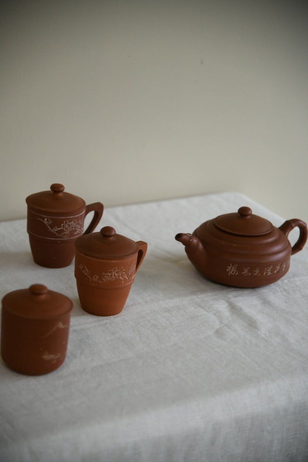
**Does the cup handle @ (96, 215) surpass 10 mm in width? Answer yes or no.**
Yes

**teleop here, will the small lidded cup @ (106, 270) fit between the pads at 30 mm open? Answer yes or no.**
No

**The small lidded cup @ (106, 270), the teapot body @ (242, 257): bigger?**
The teapot body

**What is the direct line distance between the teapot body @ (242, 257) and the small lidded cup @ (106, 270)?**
About 191 mm

